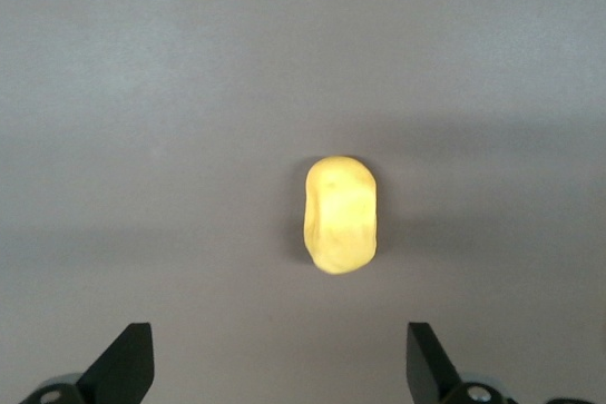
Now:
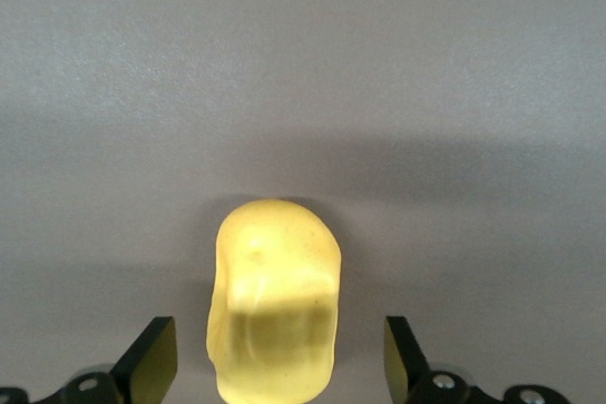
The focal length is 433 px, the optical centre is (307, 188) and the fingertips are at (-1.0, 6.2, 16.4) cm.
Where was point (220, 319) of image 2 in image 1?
[312, 223]
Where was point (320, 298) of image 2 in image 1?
[366, 205]
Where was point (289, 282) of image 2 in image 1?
[349, 197]
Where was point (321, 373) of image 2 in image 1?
[370, 247]
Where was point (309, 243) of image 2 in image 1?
[358, 176]
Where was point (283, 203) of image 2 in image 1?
[344, 157]
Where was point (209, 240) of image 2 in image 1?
[301, 184]
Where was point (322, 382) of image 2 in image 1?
[371, 252]
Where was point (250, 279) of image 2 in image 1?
[329, 197]
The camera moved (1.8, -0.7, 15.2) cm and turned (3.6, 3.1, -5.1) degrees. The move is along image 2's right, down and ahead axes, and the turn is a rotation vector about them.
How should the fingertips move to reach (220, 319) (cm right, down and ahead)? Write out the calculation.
Match in image 1: (312, 223)
Lens distortion: small
Corrected for the turn = (312, 223) rotated by (-3.6, -3.1, 5.1) degrees = (284, 250)
Disparity in y = 250 - 319 = -69 px
Pixels from centre = 250 - 188 = 62 px
Depth = (focal length * move down - pixels from centre * move ahead) / disparity = (433 * (-0.7) - 62 * 15.2) / (-69) = (-303.1 - 942.4) / (-69) = -1245.5 / (-69) = 18.1 cm
Right of the camera = (x - centre x) * depth / focal length = (220 - 307) * 18.1 / 433 = -3.6 cm
Down from the camera = (y - centre y) * depth / focal length = (319 - 188) * 18.1 / 433 = 5.5 cm
From the fingertips = (right, down, depth) - fingertips = (-3.6, 5.5, 18.1) - (-1.0, 6.2, 16.4) = (-2.6, -0.7, 1.7) cm
Between the fingers? no
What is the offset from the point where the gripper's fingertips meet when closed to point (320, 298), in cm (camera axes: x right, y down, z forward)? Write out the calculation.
Match in image 1: (366, 205)
Lens distortion: small
Corrected for the turn = (366, 205) rotated by (-3.6, -3.1, 5.1) degrees = (340, 236)
Disparity in y = 236 - 298 = -62 px
Pixels from centre = 236 - 188 = 48 px
Depth = (focal length * move down - pixels from centre * move ahead) / disparity = (433 * (-0.7) - 48 * 15.2) / (-62) = (-303.1 - 729.6) / (-62) = -1032.7 / (-62) = 16.7 cm
Right of the camera = (x - centre x) * depth / focal length = (320 - 307) * 16.7 / 433 = 0.5 cm
Down from the camera = (y - centre y) * depth / focal length = (298 - 188) * 16.7 / 433 = 4.2 cm
From the fingertips = (right, down, depth) - fingertips = (0.5, 4.2, 16.7) - (-1.0, 6.2, 16.4) = (1.5, -2.0, 0.3) cm
Between the fingers? no
